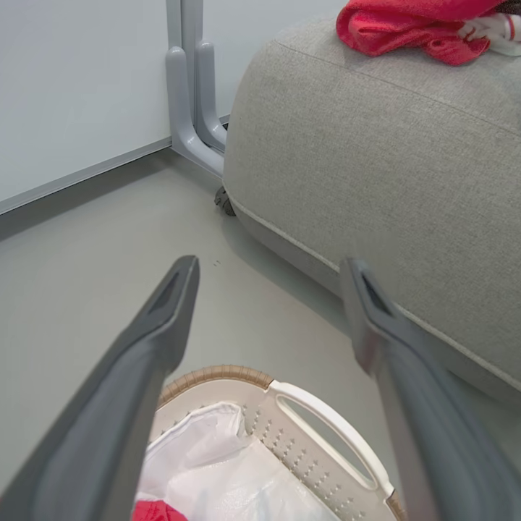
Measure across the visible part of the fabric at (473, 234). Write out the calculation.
True size ≈ 35.1 cm
Edge pixels: (469, 382), (479, 60)
Size in pixels = √((479 - 469)² + (382 - 60)²) = 322 px
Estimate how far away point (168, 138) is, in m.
0.679
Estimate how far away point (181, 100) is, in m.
0.634
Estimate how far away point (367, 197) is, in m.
0.362
